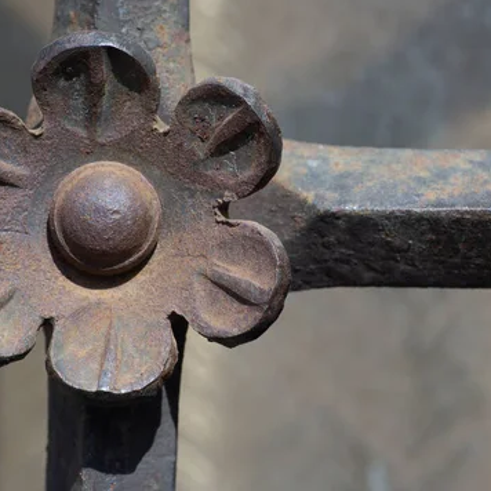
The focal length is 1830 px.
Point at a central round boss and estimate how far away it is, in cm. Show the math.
Pixel: (105, 218)
Endpoints: (98, 273), (112, 162)
Apparent size = √((112 - 98)² + (273 - 162)²) = 112 px
Real size ≈ 2.1 cm
Distance = focal length × real size / apparent size = 1830 × 2.1 / 112 = 34.3 cm
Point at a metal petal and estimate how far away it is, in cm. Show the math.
Pixel: (112, 352)
Endpoints: (50, 348), (177, 355)
Apparent size = √((177 - 50)² + (355 - 348)²) = 127 px
Real size ≈ 2.4 cm
Distance = focal length × real size / apparent size = 1830 × 2.4 / 127 = 34.6 cm
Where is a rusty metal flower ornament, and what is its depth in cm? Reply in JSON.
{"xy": [106, 219], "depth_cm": 33.7}
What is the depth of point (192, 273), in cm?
34.7
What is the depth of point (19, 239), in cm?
34.6
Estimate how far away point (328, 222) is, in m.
0.371
